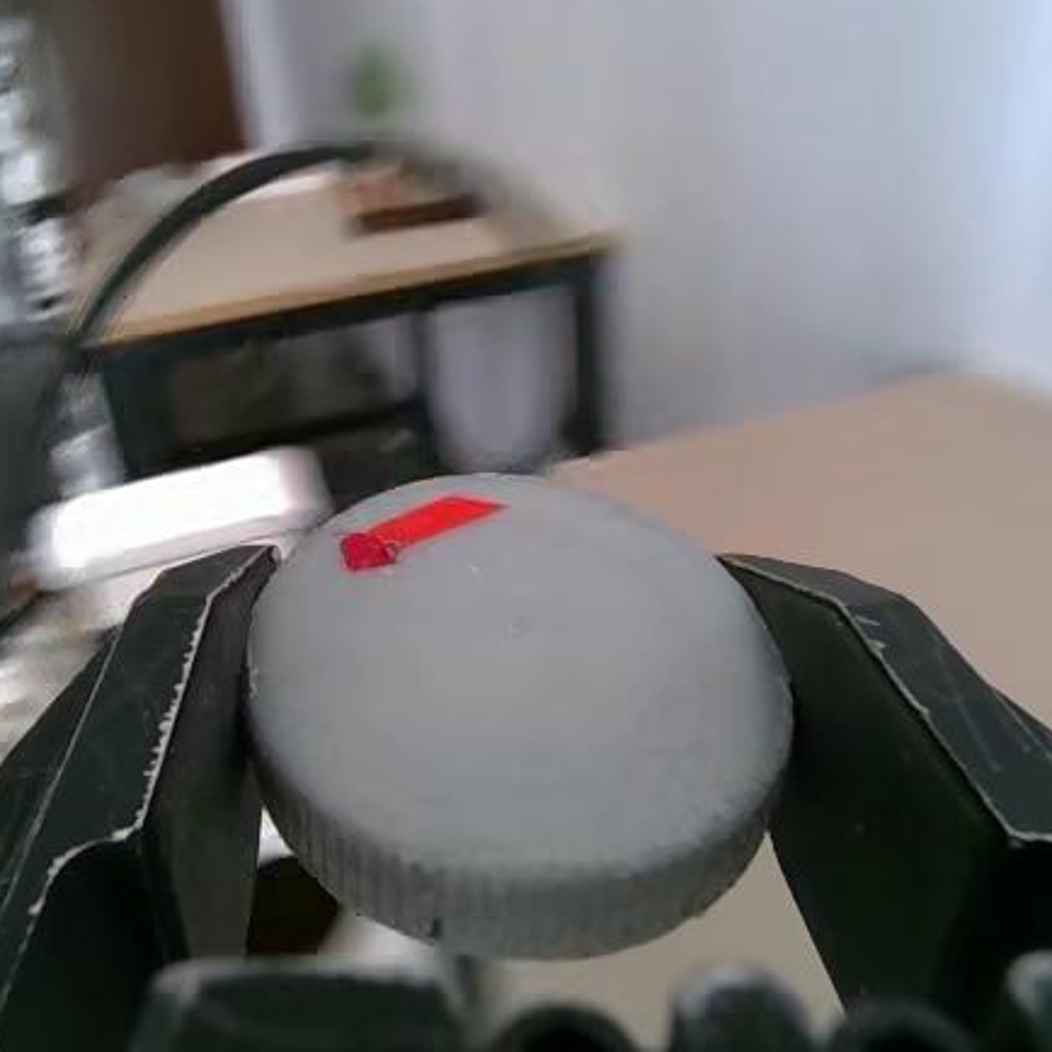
**Question:** Let's figure out how wide the lid is.
a: 146 millimetres
b: 46 millimetres
c: 82 millimetres
**Answer:** b

**Question:** what is distance of the lid to the camera
a: 44 millimetres
b: 75 millimetres
c: 130 millimetres
**Answer:** b

